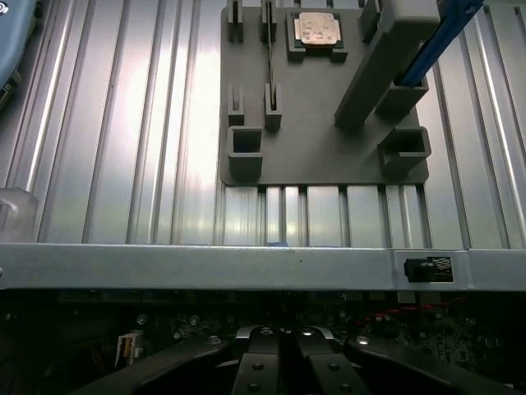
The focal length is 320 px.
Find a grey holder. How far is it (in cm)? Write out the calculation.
Location: (406, 147)
Endpoints: (389, 134), (417, 165)
Size in the image = √((417 - 389)² + (165 - 134)²) = 42 px
Actual size ≈ 3.9 cm
Depth = focal length · actual size / size in the image = 320 · 3.9 / 42 = 29.7 cm
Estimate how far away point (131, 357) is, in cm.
22.8
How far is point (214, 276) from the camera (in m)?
0.124
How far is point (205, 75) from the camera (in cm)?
35.5
